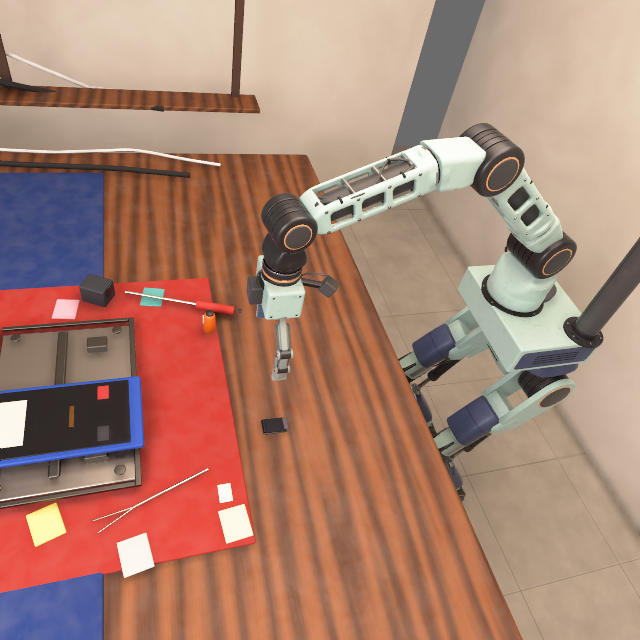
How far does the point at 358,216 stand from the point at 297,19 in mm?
1850

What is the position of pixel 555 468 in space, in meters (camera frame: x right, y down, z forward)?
(0.899, 0.567, 2.033)

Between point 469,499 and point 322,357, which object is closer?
point 322,357

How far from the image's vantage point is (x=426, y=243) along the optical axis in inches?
113.18

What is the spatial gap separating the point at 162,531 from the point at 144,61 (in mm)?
2001

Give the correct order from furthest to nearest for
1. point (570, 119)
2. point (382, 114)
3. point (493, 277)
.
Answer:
1. point (382, 114)
2. point (570, 119)
3. point (493, 277)

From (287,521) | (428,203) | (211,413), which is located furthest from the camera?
(428,203)

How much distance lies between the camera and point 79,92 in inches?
73.27

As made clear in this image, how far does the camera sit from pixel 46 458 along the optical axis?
934mm

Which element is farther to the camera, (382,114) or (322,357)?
(382,114)

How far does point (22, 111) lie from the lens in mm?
2248

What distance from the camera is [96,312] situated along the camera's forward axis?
4.016 ft

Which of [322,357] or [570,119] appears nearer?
[322,357]

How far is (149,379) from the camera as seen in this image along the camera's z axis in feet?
3.692

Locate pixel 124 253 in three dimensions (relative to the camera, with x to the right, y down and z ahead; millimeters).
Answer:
(-506, -172, 1380)

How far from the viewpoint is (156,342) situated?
1.194 meters

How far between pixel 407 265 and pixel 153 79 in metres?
1.451

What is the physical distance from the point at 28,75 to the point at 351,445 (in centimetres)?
204.9

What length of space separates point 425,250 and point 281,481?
2.031 meters

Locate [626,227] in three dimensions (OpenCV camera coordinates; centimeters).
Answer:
(106.0, -32.0, 184.3)

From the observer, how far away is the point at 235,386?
1.157 meters

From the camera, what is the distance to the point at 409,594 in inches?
36.38

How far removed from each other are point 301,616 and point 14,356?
0.760 meters
